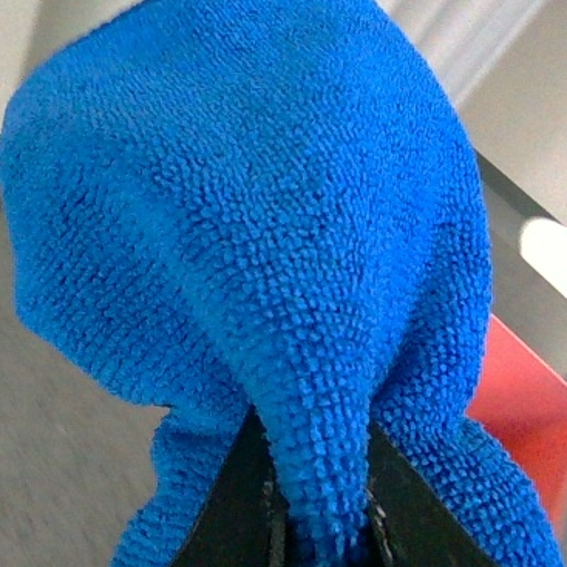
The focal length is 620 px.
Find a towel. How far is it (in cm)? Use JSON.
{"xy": [243, 212], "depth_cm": 9.3}
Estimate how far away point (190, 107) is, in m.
0.12
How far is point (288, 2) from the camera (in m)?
0.14
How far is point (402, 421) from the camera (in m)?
0.10
